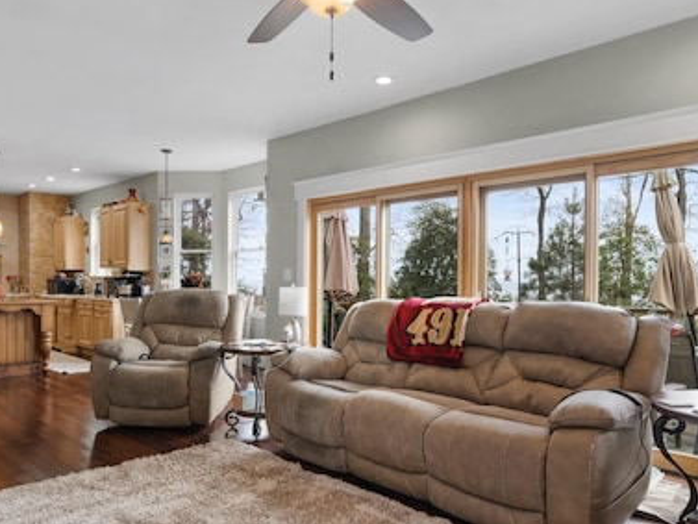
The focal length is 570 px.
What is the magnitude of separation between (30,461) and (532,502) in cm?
296

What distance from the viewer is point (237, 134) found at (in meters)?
6.17

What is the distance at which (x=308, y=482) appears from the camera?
3165mm

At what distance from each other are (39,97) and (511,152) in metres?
3.93

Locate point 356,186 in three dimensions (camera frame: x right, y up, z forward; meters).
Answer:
(0.06, 0.71, 5.43)

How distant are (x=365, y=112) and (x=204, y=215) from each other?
3733 mm

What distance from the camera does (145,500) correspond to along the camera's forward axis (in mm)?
2824

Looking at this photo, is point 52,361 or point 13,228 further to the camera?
point 13,228

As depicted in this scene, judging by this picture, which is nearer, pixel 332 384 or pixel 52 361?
pixel 332 384

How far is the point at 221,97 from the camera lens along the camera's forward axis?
16.1ft

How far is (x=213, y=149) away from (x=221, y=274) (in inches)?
80.7

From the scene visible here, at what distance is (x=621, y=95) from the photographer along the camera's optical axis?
3.84 meters

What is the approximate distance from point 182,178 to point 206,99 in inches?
135

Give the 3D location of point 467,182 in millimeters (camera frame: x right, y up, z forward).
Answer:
(948, 639, 4716)

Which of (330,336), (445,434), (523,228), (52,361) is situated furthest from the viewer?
(52,361)

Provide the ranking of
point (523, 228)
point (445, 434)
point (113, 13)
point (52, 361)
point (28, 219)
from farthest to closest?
point (28, 219), point (52, 361), point (523, 228), point (113, 13), point (445, 434)

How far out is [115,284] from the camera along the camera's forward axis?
28.3 feet

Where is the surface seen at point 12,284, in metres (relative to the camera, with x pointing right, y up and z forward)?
(-5.93, -0.39, 9.67)

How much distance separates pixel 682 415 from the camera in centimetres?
230

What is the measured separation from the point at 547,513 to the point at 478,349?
1238 mm

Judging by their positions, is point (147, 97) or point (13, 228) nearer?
point (147, 97)

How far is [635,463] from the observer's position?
2.66 m

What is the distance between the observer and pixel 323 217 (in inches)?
235
